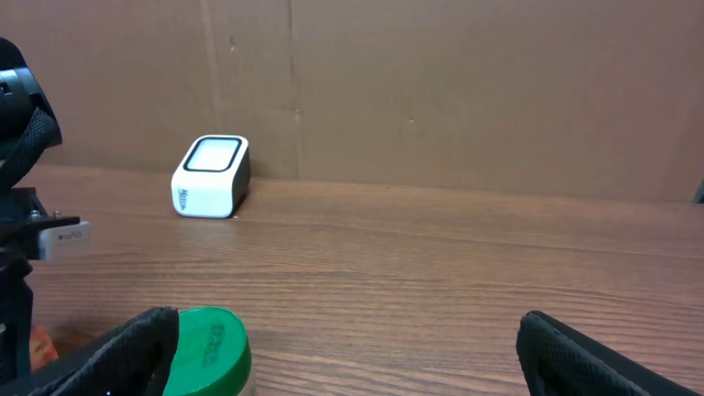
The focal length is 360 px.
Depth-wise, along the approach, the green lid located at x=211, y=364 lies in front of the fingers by 5 cm.
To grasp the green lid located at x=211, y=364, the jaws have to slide left.
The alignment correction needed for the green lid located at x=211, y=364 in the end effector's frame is 7 cm to the left and 8 cm down.
